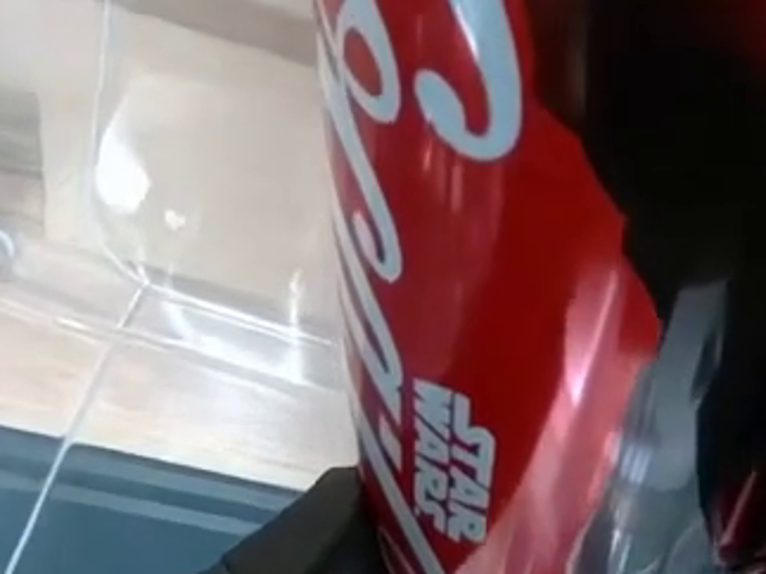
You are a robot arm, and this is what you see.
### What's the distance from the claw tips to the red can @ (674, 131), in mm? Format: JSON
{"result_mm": 68}

